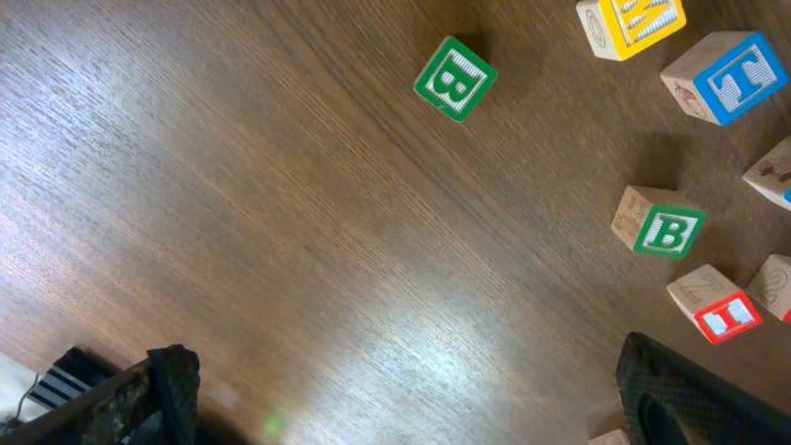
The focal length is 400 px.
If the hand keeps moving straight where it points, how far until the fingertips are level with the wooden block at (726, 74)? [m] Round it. 0.12 m
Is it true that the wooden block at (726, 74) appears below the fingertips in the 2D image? No
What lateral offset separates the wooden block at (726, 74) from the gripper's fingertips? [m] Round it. Right: 0.15 m
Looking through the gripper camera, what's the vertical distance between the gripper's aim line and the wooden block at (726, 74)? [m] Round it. Up: 0.05 m
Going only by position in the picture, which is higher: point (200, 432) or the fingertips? The fingertips
